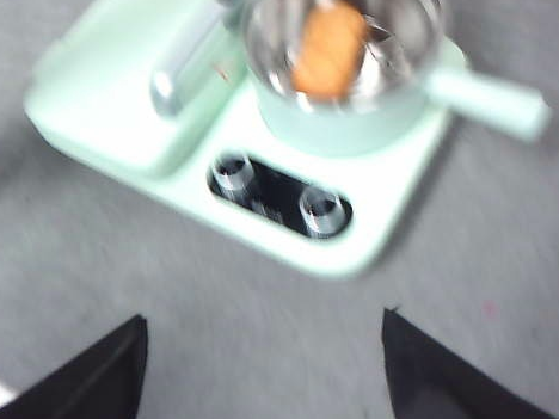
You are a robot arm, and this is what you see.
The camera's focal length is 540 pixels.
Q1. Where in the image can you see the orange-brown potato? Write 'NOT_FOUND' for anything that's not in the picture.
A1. (332,50)

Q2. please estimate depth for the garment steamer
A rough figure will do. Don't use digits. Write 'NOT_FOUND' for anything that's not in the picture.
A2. NOT_FOUND

